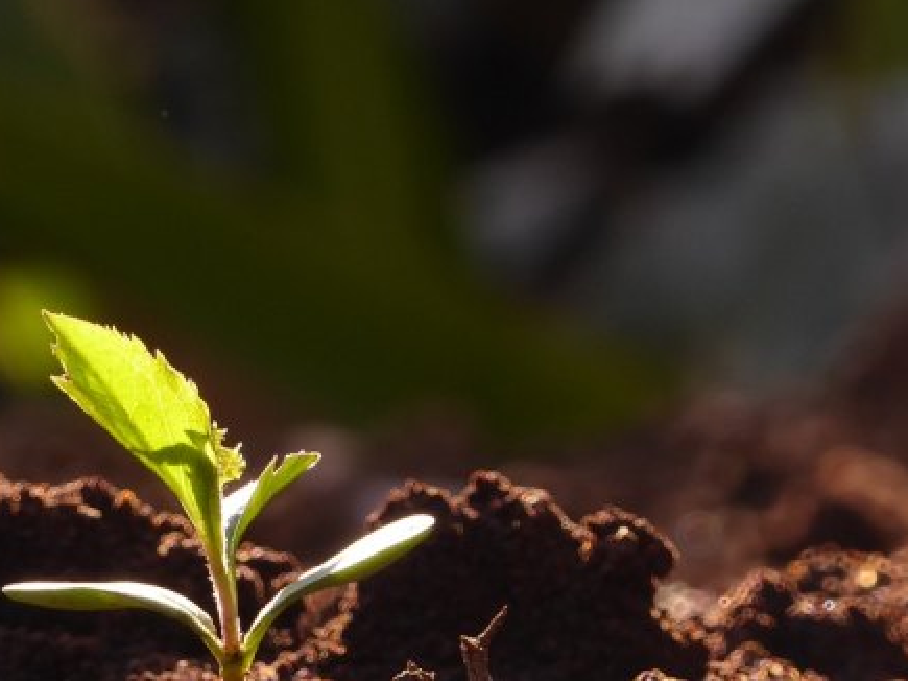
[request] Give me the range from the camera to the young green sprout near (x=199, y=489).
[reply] 14.1 inches
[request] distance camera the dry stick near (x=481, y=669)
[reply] 14.8 inches
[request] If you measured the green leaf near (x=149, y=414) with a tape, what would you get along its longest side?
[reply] 1.1 inches
